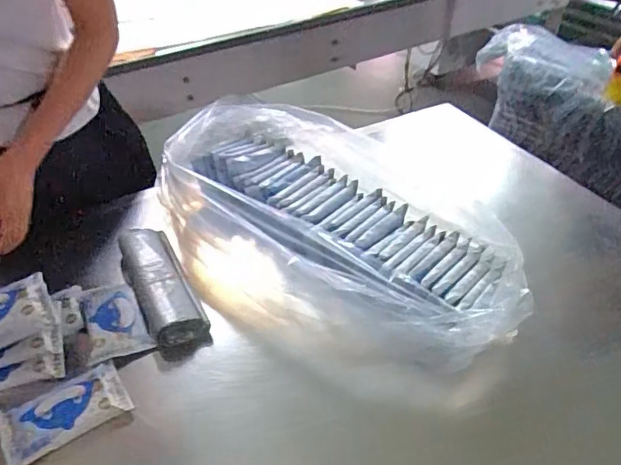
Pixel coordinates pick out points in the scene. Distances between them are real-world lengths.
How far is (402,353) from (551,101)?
2.748 feet

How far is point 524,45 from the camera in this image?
1219mm

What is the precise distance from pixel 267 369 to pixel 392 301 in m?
0.190

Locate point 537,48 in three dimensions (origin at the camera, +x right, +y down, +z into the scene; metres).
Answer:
(0.561, -0.454, 1.227)

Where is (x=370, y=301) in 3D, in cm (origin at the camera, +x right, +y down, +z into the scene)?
(7.8, 8.9, 63.9)

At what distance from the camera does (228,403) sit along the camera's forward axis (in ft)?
2.059

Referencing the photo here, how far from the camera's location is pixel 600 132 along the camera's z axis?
3.692ft

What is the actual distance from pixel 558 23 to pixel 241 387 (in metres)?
2.024

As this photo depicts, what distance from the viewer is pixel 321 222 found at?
2.471 ft

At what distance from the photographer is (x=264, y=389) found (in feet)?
2.097

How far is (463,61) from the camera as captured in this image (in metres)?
2.669

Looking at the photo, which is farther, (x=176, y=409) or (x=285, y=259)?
(x=285, y=259)

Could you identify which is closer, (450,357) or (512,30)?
(450,357)

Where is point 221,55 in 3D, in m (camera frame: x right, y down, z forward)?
(-0.234, -0.464, 1.305)

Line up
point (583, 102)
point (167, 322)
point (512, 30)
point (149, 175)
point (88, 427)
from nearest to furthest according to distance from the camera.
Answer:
point (88, 427) → point (167, 322) → point (149, 175) → point (583, 102) → point (512, 30)

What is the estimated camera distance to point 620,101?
1059 millimetres

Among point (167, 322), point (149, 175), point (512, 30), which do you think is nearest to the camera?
point (167, 322)

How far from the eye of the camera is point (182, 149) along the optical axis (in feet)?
2.855

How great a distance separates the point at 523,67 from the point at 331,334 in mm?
900

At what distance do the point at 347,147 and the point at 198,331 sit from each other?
412 mm

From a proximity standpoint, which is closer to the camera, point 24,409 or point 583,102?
point 24,409

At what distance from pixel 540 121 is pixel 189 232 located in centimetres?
91.2

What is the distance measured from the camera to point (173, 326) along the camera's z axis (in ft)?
2.190
